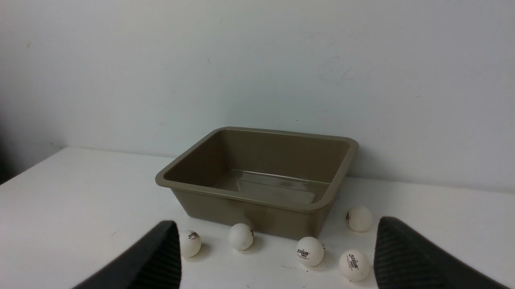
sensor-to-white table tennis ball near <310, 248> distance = 506 mm
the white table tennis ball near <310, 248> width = 38 mm
